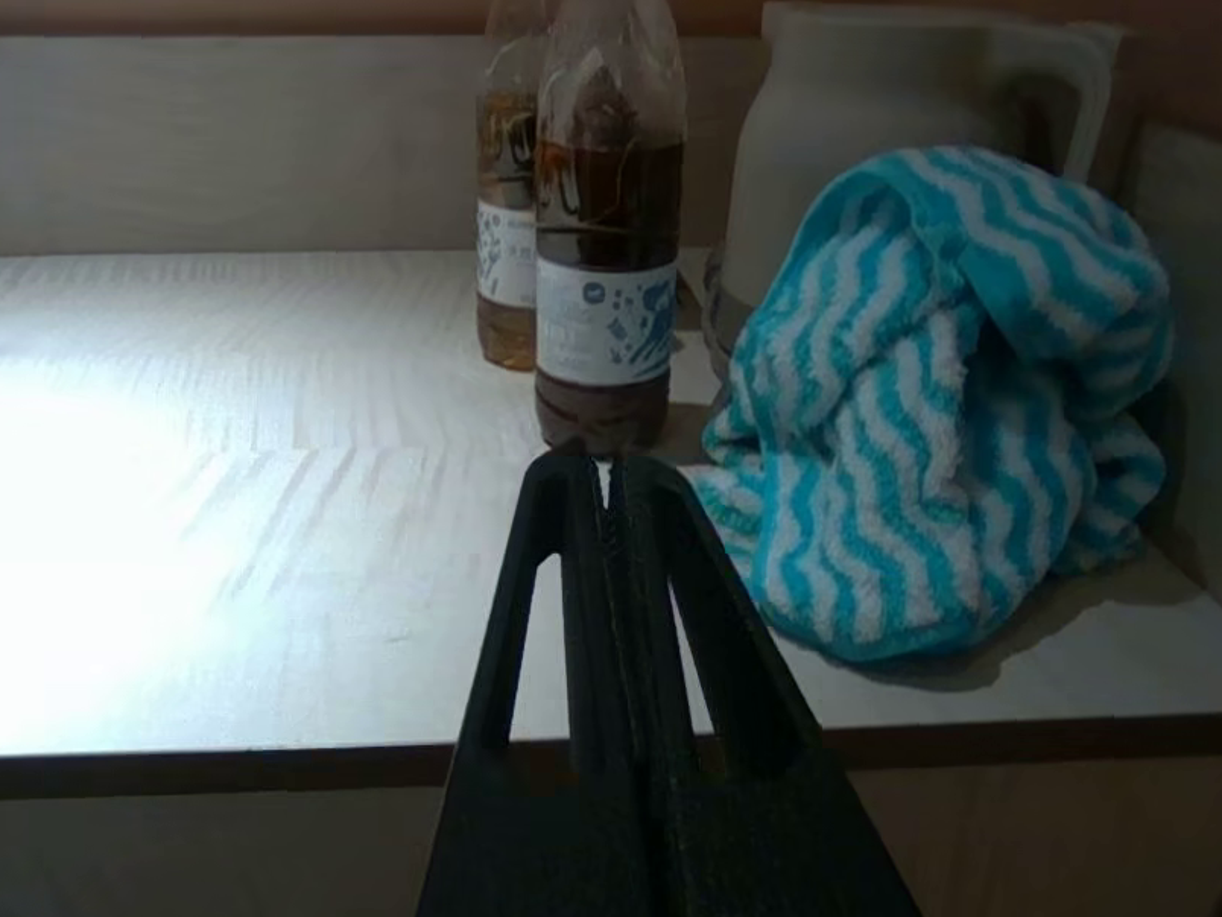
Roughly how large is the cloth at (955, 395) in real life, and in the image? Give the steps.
True span ≈ 18.9 cm
Edges: (858, 661), (1038, 171)
Span in the image = √((1038 − 858)² + (661 − 171)²) = 522 px
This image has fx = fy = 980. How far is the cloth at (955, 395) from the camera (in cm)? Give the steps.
Depth = focal length × true span / span in the image = 980 × 18.9 / 522 = 35.5 cm
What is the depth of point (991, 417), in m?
0.356
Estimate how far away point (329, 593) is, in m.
0.380
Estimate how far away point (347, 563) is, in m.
0.398
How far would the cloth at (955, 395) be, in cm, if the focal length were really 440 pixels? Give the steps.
Depth = focal length × true span / span in the image = 440 × 18.9 / 522 = 15.9 cm
